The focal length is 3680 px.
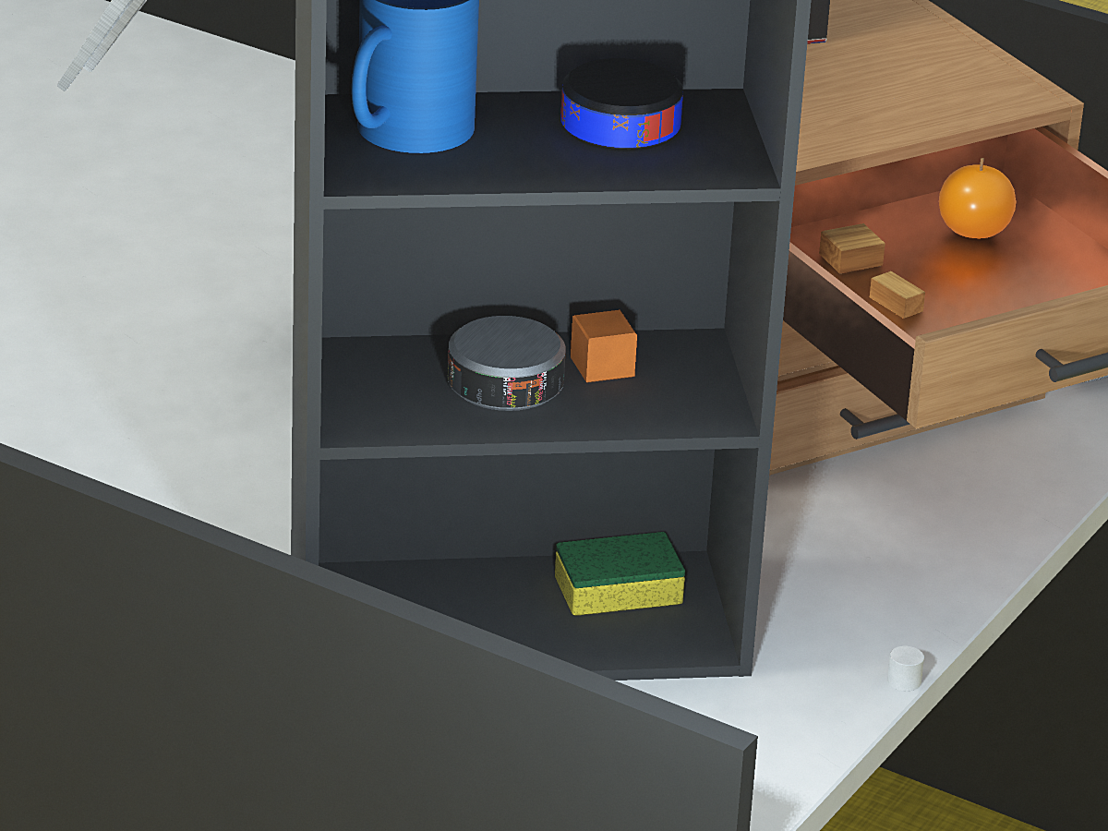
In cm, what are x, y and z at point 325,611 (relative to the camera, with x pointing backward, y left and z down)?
(-257.7, 16.0, 13.7)

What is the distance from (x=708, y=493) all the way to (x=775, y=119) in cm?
40.0

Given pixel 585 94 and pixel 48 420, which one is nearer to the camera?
pixel 585 94

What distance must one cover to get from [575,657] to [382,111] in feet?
1.50

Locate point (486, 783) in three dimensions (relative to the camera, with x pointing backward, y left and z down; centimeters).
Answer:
(-256.6, 4.7, 25.7)

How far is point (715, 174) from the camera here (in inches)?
100.25

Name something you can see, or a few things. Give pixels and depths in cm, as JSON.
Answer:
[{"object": "can", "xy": [506, 363], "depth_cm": 263.9}, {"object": "mug", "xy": [416, 73], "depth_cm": 252.2}]

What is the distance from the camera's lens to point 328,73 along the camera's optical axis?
261.7 cm

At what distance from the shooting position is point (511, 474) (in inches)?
110.70

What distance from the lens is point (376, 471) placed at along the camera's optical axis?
110.06 inches

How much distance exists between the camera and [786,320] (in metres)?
2.82

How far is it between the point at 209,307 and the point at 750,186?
30.83 inches

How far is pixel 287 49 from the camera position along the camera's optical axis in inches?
149.99

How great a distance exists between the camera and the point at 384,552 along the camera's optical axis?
283.5cm

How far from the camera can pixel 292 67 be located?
11.793ft

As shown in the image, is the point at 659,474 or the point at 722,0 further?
the point at 659,474

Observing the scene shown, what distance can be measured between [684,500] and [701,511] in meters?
0.02

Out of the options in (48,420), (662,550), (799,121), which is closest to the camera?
(799,121)
